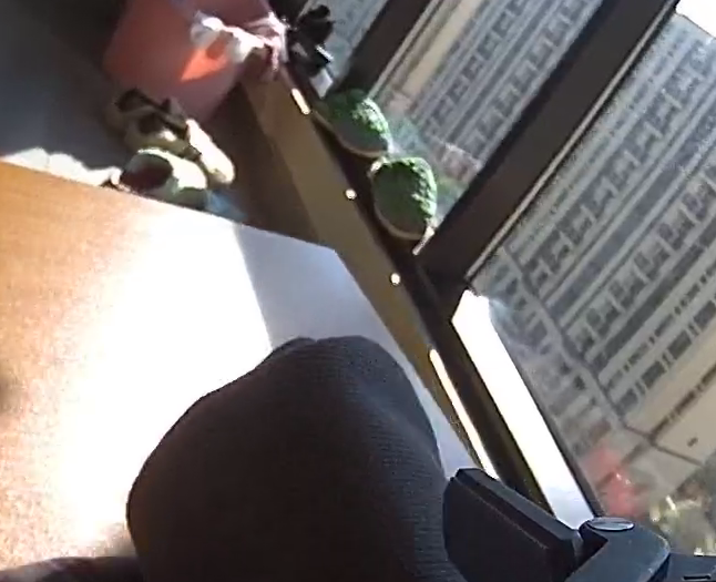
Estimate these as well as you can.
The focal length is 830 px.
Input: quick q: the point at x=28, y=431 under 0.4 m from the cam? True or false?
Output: True.
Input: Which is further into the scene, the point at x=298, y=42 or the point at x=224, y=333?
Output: The point at x=298, y=42.
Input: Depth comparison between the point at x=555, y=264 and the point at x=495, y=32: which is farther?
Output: The point at x=495, y=32.
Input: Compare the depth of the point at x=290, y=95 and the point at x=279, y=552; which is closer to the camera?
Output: The point at x=279, y=552.
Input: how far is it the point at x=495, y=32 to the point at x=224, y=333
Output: 1.53 m.
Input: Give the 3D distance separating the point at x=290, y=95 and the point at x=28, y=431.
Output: 1.87 m.
